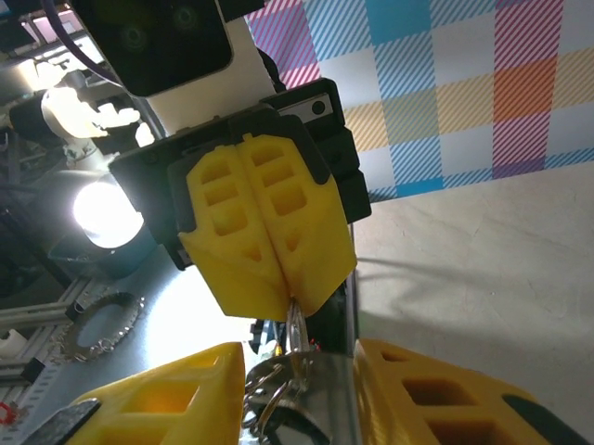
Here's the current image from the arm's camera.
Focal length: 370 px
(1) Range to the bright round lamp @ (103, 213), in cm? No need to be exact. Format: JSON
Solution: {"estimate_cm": 59}
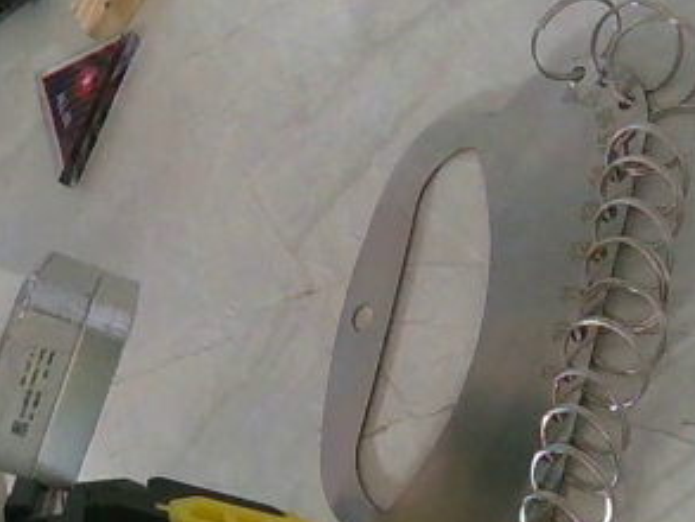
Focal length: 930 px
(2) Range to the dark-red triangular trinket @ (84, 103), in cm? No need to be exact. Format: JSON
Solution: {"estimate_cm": 40}
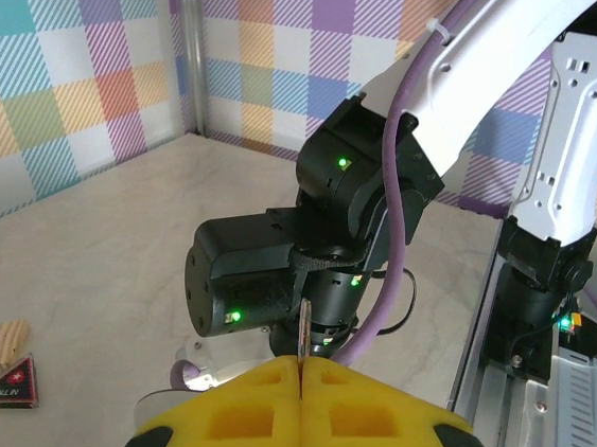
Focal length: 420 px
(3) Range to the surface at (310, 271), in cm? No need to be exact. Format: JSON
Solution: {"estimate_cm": 27}
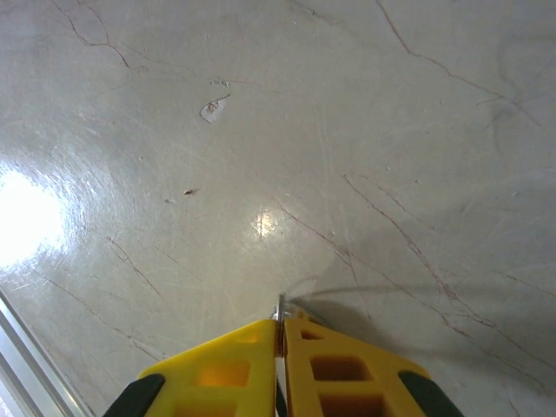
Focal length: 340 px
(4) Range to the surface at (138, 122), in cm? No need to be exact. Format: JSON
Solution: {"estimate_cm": 12}
